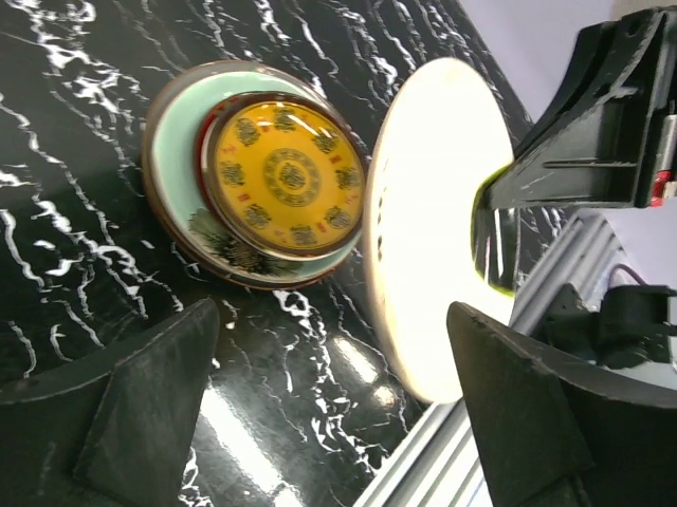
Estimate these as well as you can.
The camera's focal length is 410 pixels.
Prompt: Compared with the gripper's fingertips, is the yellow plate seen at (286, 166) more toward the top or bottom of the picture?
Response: top

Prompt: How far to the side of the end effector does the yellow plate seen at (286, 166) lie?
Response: left 47 millimetres

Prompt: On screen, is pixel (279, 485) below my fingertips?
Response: yes

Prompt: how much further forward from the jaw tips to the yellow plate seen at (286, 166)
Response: 215 millimetres

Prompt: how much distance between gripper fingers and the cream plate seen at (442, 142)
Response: 97 millimetres

